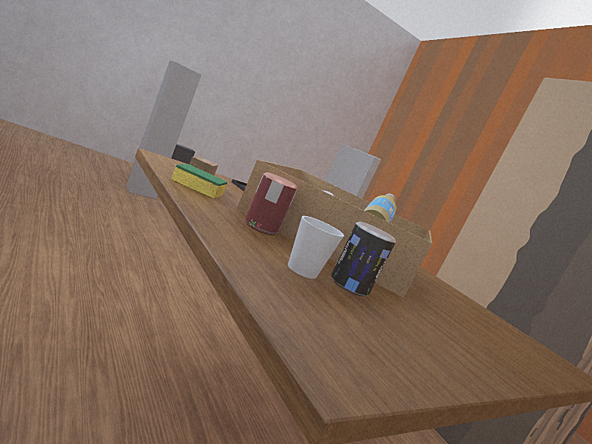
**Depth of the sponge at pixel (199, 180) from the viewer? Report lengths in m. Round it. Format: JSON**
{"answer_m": 0.85}

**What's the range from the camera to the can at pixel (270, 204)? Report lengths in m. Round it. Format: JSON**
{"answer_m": 0.74}

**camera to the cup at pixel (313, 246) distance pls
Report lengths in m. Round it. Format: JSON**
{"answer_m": 0.60}

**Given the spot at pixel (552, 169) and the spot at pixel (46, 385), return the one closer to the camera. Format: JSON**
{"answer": "spot at pixel (46, 385)"}

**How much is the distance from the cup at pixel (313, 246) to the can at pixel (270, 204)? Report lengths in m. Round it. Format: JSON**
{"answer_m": 0.18}

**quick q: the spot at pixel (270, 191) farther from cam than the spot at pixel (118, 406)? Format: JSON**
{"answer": false}

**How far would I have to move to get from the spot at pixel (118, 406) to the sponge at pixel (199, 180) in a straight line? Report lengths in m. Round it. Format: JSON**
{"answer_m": 0.70}

